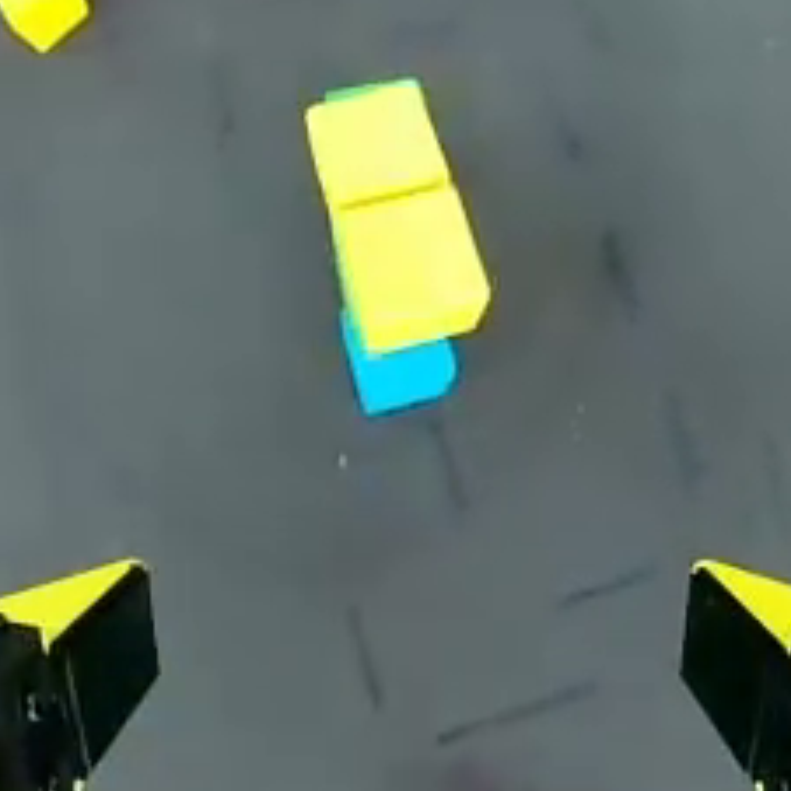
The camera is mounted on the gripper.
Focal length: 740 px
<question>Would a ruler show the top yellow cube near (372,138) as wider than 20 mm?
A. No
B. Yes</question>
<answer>B.</answer>
